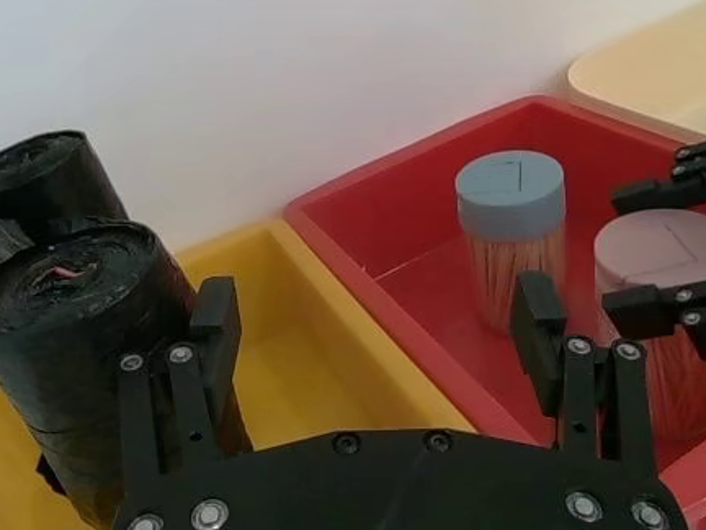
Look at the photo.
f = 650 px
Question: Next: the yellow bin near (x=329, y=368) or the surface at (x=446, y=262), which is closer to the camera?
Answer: The yellow bin near (x=329, y=368).

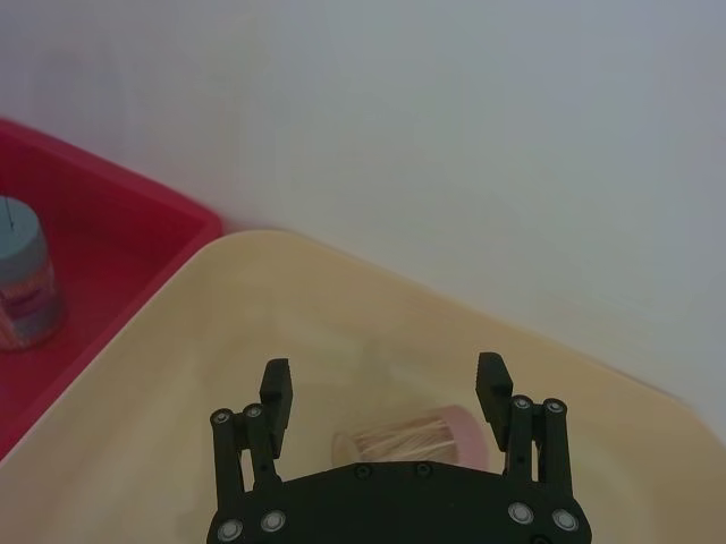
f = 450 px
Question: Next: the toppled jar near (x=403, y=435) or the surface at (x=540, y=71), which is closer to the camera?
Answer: The surface at (x=540, y=71).

